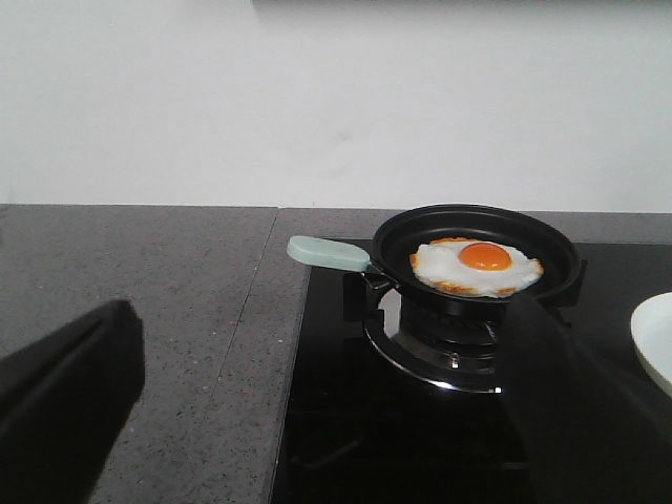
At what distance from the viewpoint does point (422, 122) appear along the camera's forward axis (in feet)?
2.195

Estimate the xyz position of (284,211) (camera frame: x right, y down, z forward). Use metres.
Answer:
(-0.074, -0.024, 0.721)

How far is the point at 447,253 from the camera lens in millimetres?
450

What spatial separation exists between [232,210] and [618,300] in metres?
0.485

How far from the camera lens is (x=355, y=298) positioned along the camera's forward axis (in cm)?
44.9

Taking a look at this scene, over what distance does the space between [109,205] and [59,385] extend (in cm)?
72.9

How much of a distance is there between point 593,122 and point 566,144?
0.133 ft

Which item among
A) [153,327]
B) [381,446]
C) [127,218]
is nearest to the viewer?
[381,446]

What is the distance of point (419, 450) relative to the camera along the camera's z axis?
351 millimetres

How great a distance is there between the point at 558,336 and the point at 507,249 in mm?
387

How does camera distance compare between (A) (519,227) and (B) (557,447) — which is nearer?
(B) (557,447)

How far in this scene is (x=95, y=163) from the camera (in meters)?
0.712

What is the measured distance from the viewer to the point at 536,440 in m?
0.089

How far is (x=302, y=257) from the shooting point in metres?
0.370

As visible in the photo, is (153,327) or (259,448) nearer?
(259,448)

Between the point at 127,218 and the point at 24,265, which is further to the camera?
the point at 127,218

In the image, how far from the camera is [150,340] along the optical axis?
46.6 centimetres

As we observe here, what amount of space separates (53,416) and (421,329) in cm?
38.8

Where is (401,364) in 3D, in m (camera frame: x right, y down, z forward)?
(0.052, 0.110, 0.416)

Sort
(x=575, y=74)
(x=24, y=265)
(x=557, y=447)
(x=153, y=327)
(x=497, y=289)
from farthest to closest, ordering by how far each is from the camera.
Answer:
(x=575, y=74) → (x=24, y=265) → (x=153, y=327) → (x=497, y=289) → (x=557, y=447)

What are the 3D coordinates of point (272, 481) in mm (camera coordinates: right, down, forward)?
(-41, 161, 331)

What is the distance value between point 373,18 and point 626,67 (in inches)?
12.27

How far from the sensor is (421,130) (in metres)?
0.674
